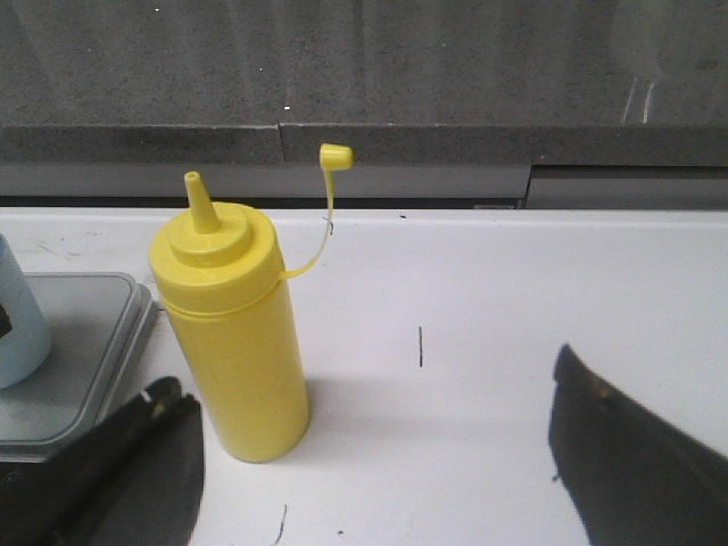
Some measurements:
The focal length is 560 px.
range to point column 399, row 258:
49 centimeters
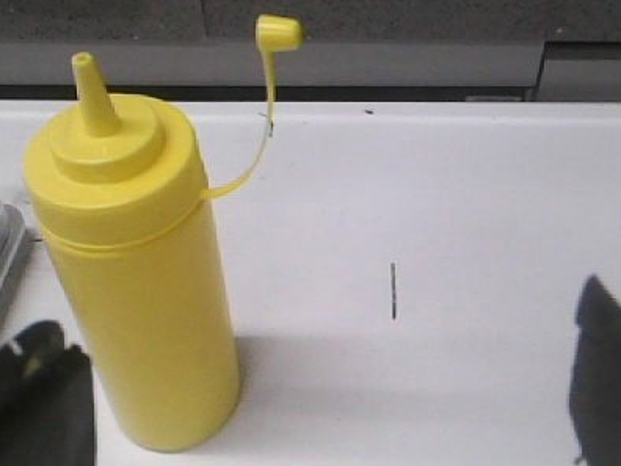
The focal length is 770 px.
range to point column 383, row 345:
41 centimeters
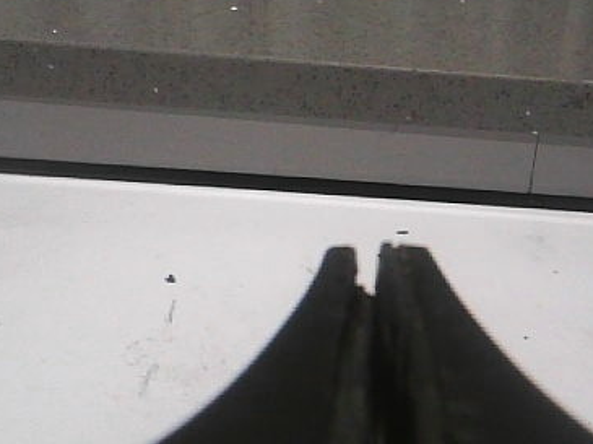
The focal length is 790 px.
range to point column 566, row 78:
50 centimeters
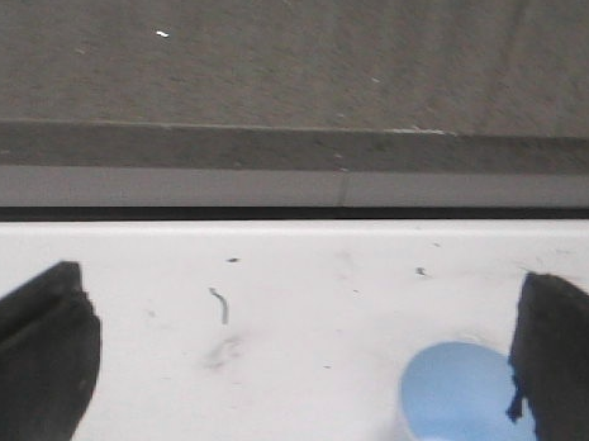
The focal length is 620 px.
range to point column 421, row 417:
36 centimeters
